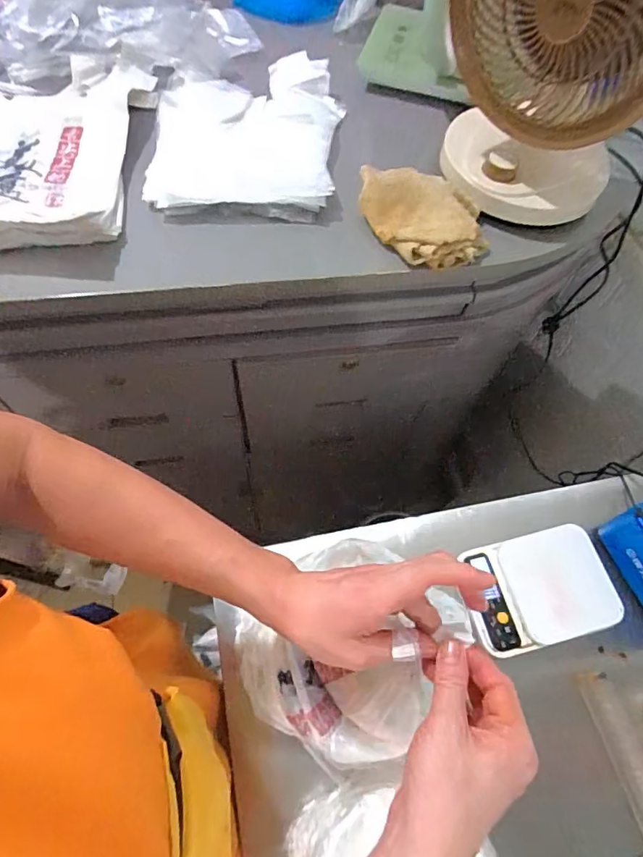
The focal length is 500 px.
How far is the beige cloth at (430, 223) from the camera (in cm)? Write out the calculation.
Edges: (360, 212), (477, 213)
True size ≈ 13.4 cm
Size in the image = sqrt((477 - 360)^2 + (213 - 212)^2) = 117 px
Distance from the camera = focal length * true size / size in the image = 500 * 13.4 / 117 = 57.3 cm
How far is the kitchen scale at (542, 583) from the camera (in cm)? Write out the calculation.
Edges: (470, 617), (610, 578)
True size ≈ 18.8 cm
Size in the image = sqrt((610 - 470)^2 + (617 - 578)^2) = 145 px
Distance from the camera = focal length * true size / size in the image = 500 * 18.8 / 145 = 64.8 cm
